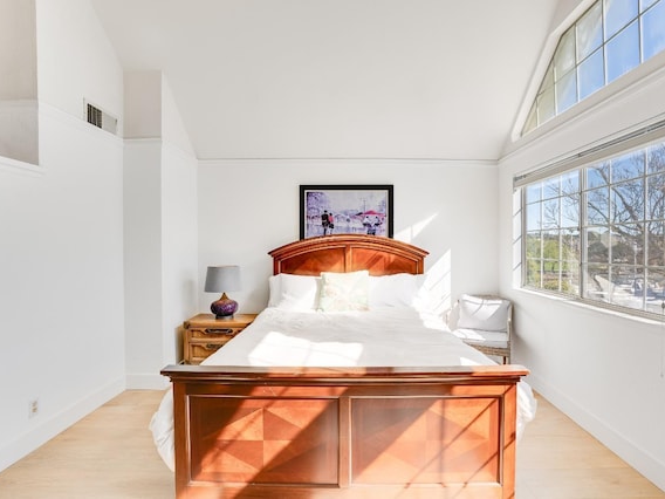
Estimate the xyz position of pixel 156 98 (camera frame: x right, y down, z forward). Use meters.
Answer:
(-1.59, -1.36, 3.80)

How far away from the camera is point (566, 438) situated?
2755 mm

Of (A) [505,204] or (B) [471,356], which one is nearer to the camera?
(B) [471,356]

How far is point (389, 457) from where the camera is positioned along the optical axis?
1.99m

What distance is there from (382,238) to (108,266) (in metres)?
2.56

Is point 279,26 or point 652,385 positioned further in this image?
point 279,26

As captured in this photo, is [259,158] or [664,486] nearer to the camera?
[664,486]

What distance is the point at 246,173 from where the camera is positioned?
15.0ft

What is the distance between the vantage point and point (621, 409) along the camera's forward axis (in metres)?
2.53

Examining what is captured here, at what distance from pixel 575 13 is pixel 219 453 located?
376 centimetres

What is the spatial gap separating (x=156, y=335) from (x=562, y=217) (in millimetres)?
3693

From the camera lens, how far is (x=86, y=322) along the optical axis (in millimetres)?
3301

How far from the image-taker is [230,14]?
3.35 meters

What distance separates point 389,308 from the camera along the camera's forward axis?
386 centimetres

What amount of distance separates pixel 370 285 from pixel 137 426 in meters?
2.25

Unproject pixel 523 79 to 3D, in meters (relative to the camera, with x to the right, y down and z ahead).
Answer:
(1.73, -1.54, 3.68)

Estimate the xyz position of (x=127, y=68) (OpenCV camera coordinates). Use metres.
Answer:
(-1.83, -1.61, 3.77)

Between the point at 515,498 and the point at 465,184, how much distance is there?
10.3ft

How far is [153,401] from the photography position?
11.6ft

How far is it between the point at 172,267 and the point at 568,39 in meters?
3.98

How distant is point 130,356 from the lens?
150 inches

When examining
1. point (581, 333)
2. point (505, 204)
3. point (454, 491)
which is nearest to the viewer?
point (454, 491)

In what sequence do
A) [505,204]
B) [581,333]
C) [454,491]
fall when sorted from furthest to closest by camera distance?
1. [505,204]
2. [581,333]
3. [454,491]
